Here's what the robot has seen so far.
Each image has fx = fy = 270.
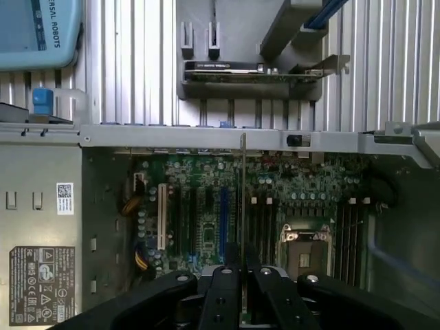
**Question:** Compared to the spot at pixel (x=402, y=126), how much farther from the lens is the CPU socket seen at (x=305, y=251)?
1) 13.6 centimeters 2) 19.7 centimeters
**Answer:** 1) 13.6 centimeters

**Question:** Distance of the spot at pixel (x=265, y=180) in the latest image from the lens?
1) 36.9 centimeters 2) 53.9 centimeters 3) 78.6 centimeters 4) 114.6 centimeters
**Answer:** 1) 36.9 centimeters

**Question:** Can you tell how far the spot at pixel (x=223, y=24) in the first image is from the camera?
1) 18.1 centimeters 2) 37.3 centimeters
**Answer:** 2) 37.3 centimeters

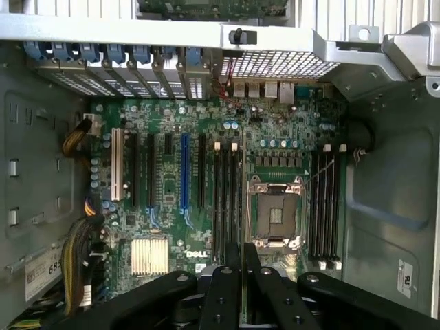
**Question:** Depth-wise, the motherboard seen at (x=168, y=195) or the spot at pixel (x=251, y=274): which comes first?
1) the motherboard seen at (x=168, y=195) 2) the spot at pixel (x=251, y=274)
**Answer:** 2) the spot at pixel (x=251, y=274)

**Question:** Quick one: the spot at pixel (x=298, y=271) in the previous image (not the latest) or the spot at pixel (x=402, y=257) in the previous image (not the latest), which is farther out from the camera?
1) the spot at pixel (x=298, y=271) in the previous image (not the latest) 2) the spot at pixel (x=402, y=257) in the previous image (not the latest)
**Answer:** 1) the spot at pixel (x=298, y=271) in the previous image (not the latest)

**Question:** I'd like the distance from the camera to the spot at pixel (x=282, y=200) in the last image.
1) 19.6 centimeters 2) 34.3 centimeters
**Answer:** 2) 34.3 centimeters

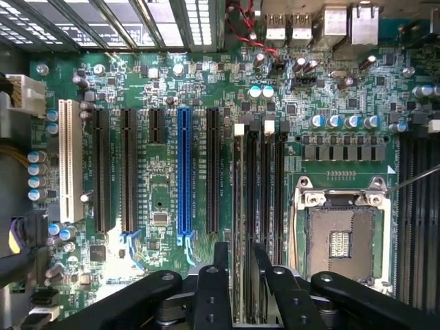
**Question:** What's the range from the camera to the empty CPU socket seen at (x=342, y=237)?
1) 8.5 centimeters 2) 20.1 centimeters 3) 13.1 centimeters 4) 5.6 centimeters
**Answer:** 2) 20.1 centimeters

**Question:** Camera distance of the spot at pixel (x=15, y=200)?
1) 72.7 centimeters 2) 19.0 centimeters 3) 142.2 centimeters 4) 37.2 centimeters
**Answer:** 2) 19.0 centimeters

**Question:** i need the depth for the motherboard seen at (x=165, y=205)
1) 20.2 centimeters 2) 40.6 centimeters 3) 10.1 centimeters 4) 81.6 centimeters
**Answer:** 1) 20.2 centimeters

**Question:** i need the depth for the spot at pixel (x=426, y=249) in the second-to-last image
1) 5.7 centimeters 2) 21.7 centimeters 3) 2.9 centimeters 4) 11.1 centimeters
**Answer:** 2) 21.7 centimeters

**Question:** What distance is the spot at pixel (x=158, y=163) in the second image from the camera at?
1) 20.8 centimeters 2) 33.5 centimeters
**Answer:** 2) 33.5 centimeters

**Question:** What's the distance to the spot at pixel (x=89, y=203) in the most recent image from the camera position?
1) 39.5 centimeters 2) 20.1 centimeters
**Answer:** 2) 20.1 centimeters

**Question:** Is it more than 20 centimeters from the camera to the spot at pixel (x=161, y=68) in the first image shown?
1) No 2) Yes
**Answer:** 2) Yes

